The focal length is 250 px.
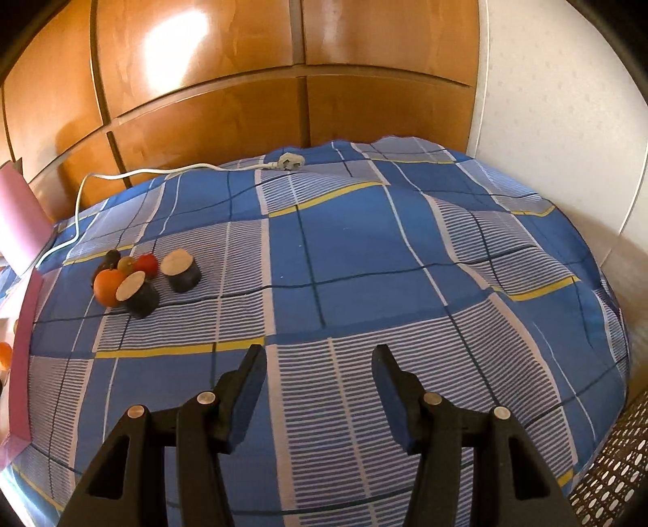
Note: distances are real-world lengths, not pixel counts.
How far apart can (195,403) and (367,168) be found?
36.3 centimetres

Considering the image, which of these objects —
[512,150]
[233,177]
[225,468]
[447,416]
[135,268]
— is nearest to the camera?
[447,416]

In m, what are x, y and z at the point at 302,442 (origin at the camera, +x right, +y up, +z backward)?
(-0.009, -0.085, -0.113)

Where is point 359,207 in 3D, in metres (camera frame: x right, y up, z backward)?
(0.041, 0.075, -0.239)

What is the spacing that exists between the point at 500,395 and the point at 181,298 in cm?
24.9

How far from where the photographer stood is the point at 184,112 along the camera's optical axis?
12.63 inches

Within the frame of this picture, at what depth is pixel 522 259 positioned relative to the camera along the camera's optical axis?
0.178 m

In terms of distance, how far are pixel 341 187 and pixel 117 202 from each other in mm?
417

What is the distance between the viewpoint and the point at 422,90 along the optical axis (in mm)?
354

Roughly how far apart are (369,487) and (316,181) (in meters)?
0.272

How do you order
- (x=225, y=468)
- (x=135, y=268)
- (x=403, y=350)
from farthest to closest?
(x=135, y=268) → (x=403, y=350) → (x=225, y=468)

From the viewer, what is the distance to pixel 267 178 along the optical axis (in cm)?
27.3

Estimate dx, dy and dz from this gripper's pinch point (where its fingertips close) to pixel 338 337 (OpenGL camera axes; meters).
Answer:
(0.012, 0.001, -0.031)

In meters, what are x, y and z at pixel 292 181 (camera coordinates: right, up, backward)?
(-0.029, 0.114, -0.264)

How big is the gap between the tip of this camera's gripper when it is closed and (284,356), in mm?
33

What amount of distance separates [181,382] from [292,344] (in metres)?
0.081

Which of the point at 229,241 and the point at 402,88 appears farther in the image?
the point at 402,88

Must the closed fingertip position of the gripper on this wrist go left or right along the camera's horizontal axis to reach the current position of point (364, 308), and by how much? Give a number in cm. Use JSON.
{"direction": "right", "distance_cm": 3.2}

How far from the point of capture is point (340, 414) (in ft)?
0.408

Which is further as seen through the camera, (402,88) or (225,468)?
(402,88)

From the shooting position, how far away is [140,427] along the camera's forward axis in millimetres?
53

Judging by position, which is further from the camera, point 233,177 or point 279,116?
point 279,116

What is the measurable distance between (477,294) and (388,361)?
0.404 ft

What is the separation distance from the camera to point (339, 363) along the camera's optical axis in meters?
0.147

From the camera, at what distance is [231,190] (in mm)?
284

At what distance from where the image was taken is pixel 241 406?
7.7 cm

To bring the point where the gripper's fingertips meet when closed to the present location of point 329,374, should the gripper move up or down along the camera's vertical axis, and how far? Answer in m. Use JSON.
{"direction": "down", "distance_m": 0.018}
